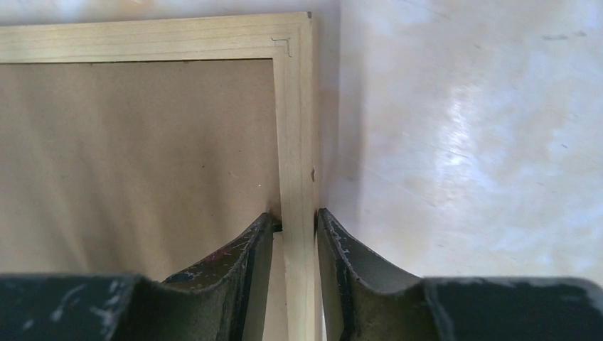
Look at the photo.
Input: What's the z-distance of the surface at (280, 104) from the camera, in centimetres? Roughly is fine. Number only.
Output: 12
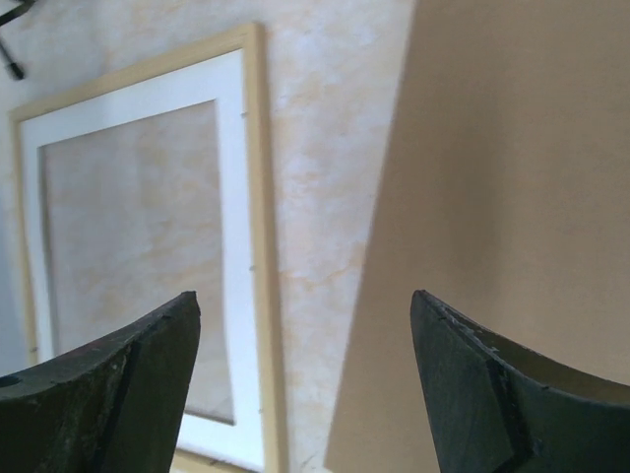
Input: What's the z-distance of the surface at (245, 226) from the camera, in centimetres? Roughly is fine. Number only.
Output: 38
